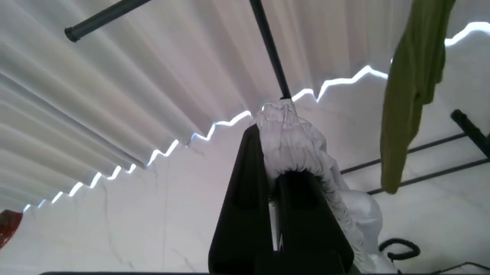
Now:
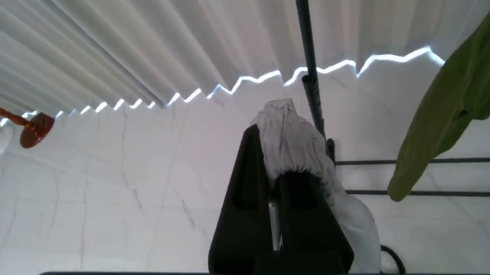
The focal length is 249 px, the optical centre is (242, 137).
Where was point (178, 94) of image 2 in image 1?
[156, 150]
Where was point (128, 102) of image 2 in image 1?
[105, 174]
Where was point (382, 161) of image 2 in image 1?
[363, 165]
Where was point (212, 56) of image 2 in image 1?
[184, 109]
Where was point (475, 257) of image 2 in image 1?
[471, 228]
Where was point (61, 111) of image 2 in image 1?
[29, 205]
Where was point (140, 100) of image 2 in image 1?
[119, 167]
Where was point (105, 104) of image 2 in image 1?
[80, 184]
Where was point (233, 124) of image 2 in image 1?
[217, 169]
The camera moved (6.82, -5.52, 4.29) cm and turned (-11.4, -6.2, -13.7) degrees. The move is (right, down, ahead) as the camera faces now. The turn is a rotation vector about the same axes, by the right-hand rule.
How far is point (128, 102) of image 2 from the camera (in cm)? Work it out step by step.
Same point in image 1: (105, 174)
Lens distortion: small
Without the rotation = (105, 174) rotated by (11.4, 6.2, 13.7) degrees = (139, 95)
Shift in x = 139 − 128 = 11 px
Pixels from centre = 139 − 242 = -103 px
Depth = (focal length × move right − pixels from centre × move ahead) / shift = (249 × 6.82 − (-103) × 4.29) / 11 = (1698.18 − (-441.87)) / 11 = 2140.05 / 11 = 194.6 cm
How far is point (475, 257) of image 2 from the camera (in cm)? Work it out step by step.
Same point in image 1: (471, 228)
Lens distortion: small
Without the rotation = (471, 228) rotated by (11.4, 6.2, 13.7) degrees = (481, 237)
Shift in y = 237 − 257 = -20 px
Pixels from centre = 237 − 137 = 100 px
Depth = (focal length × move down − pixels from centre × move ahead) / shift = (249 × (-5.52) − 100 × 4.29) / (-20) = (-1374.48 − 429) / (-20) = -1803.48 / (-20) = 90.2 cm
